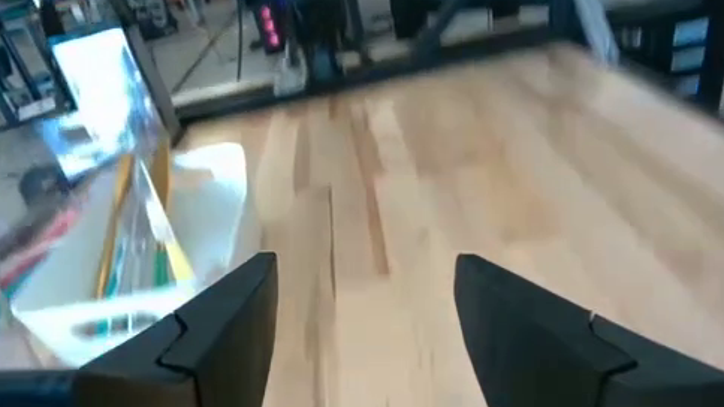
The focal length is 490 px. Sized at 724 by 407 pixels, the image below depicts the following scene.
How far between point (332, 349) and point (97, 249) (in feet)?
0.705

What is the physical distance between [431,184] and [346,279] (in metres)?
0.115

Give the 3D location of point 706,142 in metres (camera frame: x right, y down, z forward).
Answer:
(0.248, -0.044, 0.366)

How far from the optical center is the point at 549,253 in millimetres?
321

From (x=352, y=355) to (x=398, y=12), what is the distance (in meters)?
0.550

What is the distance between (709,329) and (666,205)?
0.097 metres

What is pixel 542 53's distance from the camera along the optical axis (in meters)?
0.543

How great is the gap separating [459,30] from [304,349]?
0.504 metres

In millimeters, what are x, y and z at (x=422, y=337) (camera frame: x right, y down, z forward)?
(35, 79, 294)

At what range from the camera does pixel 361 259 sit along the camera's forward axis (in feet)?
1.173

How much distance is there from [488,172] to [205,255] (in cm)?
24.1

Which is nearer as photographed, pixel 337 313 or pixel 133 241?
pixel 337 313

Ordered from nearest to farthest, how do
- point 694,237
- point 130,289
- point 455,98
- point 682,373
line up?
point 682,373
point 694,237
point 130,289
point 455,98

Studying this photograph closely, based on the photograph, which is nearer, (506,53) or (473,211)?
(473,211)

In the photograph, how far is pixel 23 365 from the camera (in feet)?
1.150

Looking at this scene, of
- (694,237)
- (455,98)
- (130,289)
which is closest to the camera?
(694,237)

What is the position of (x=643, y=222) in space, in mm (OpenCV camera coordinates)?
(179, 12, 323)

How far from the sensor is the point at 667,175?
0.350 metres

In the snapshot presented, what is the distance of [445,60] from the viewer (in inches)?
23.17

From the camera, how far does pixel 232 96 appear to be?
670mm

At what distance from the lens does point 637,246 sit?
30.9 centimetres

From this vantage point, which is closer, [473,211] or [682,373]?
[682,373]

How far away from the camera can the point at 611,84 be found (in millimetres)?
459
